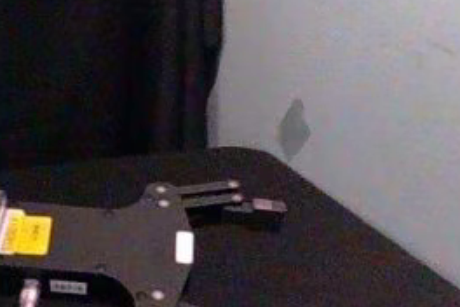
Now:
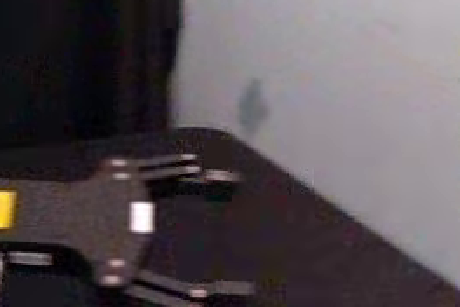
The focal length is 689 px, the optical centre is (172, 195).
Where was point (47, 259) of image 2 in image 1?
[85, 287]
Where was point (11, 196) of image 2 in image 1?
[49, 222]
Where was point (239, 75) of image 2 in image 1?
[281, 94]
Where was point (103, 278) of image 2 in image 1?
out of view
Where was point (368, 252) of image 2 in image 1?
[414, 280]
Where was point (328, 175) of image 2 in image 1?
[372, 199]
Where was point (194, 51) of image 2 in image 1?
[234, 69]
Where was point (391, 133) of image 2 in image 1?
[440, 158]
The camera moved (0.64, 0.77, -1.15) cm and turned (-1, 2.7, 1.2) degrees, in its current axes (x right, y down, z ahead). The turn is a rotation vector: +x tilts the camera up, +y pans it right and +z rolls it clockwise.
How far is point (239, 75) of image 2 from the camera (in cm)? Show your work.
Match in image 1: (281, 94)
Lens distortion: small
With the camera's turn undone = (281, 94) rotated by (1, -2.7, -1.2) degrees = (246, 80)
Shift in x = 246 − 239 = 7 px, too small to triangulate
Depth by eye ≈ 81.3 cm
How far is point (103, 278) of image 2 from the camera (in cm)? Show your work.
Match in image 1: out of view, so can't triangulate
Depth by eye ≈ 32.2 cm
